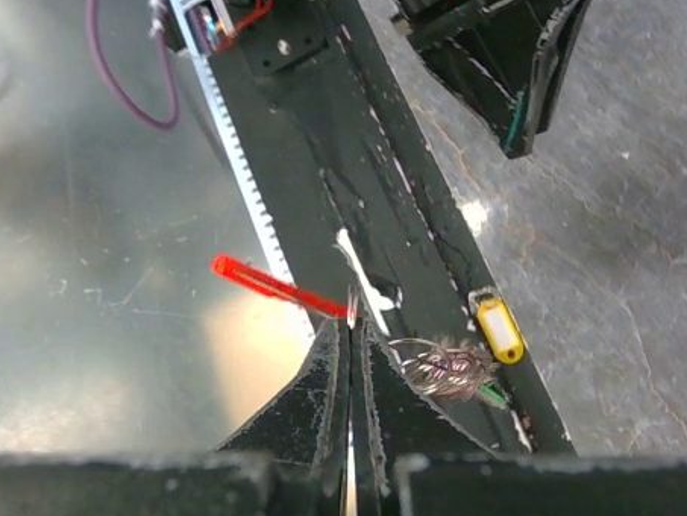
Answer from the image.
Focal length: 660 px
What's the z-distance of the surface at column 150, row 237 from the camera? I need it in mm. About 563 millimeters from the camera.
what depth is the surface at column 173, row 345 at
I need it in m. About 0.537 meters from the camera.
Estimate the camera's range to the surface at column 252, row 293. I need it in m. It's roughly 0.525 meters from the lens.
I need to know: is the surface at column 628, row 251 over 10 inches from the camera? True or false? True.
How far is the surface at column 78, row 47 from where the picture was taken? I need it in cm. 63.1 centimeters.
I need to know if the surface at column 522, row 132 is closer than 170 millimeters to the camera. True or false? False.
